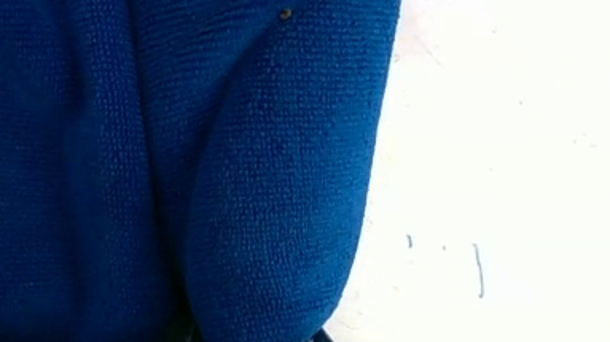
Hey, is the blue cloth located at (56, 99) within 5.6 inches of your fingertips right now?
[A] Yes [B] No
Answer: [A] Yes
